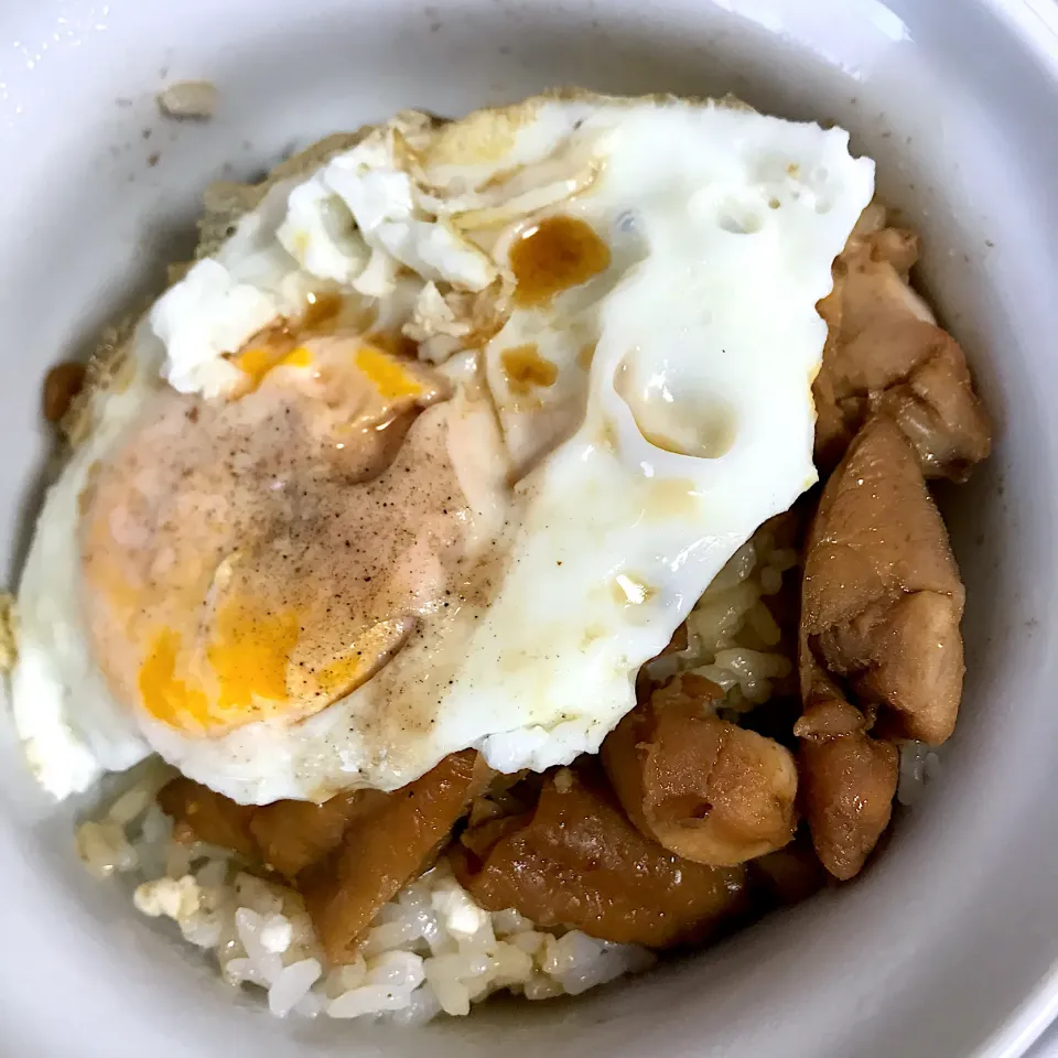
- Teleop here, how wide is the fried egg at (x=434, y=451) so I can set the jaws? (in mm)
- Around 70 millimeters, I'd say.
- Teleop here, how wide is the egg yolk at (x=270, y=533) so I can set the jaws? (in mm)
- Around 50 millimeters, I'd say.
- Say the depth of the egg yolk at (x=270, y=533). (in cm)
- I'd say 16.6 centimeters.
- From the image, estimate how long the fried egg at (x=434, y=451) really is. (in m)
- Estimated 0.113 meters.
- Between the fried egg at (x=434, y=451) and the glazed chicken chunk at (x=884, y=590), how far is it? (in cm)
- That's roughly 5.3 centimeters.
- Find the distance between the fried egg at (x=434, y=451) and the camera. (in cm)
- Close to 16.5 centimeters.
